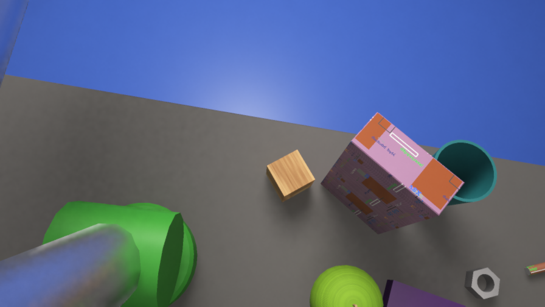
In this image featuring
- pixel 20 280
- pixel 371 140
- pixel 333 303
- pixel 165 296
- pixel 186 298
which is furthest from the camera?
pixel 186 298

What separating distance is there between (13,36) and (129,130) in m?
0.28

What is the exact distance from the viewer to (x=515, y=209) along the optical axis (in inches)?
20.10

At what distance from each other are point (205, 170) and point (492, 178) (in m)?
0.33

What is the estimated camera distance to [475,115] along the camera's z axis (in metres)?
1.53

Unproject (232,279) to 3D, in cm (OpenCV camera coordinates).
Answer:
(-4.8, 15.1, 47.3)

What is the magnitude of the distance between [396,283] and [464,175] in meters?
0.15

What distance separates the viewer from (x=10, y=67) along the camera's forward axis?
1.51 metres

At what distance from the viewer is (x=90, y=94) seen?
21.04 inches

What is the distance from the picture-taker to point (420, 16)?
165.0 centimetres

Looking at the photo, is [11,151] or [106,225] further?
[11,151]

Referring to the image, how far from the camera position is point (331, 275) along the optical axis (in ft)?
1.40

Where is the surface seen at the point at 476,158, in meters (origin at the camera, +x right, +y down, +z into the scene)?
(0.220, 0.005, 0.426)

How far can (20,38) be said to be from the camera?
155.0cm

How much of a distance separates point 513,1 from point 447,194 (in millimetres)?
1759

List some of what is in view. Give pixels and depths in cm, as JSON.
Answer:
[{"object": "box", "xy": [390, 178], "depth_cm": 34.4}, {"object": "nut", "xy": [490, 282], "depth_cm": 47.4}, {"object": "cube", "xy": [289, 175], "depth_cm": 46.9}]

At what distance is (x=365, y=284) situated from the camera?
1.354 ft

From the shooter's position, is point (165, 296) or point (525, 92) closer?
point (165, 296)
